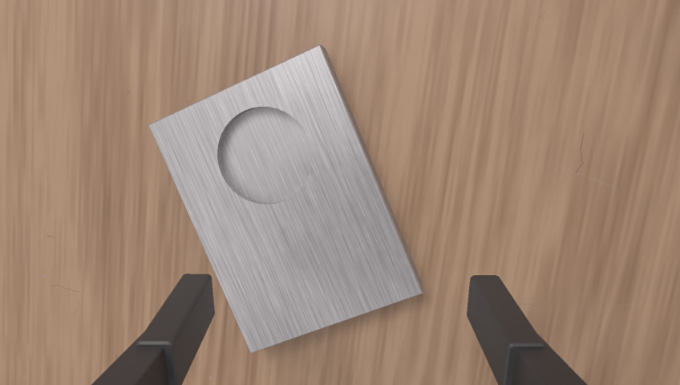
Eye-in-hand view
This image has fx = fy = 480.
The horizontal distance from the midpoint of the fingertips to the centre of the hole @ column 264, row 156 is 5.2 cm.
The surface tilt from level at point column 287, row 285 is 0°.
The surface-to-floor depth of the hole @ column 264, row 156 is 0.5 cm.
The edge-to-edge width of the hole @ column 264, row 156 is 3.7 cm.
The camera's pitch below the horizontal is 79°.
